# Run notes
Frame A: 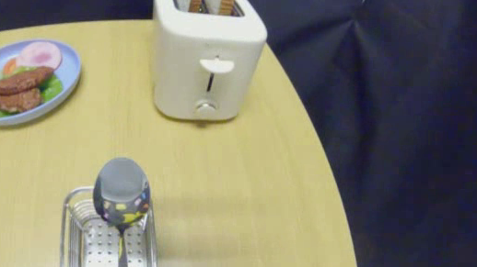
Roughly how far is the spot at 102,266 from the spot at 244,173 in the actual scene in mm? Approx. 228 mm.
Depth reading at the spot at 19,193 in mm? Approx. 283 mm.
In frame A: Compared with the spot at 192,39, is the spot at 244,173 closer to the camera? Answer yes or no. No.
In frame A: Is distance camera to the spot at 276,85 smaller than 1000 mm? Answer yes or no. Yes.
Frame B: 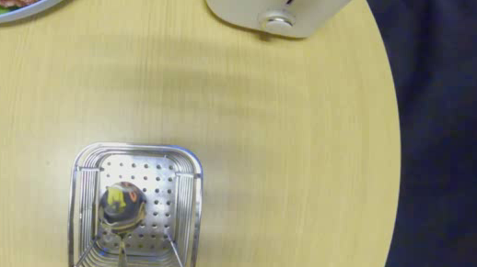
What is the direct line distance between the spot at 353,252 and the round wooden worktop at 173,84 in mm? Approx. 311 mm.
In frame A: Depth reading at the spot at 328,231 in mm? Approx. 388 mm.
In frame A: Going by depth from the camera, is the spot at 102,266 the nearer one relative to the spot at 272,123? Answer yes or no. Yes.
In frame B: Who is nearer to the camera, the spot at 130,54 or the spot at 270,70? The spot at 130,54.
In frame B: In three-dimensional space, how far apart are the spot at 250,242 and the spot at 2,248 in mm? Approx. 256 mm.
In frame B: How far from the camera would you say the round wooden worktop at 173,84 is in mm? Approx. 282 mm.
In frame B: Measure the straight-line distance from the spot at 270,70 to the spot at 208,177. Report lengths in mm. Approx. 148 mm.
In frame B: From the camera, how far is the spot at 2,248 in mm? Approx. 203 mm.
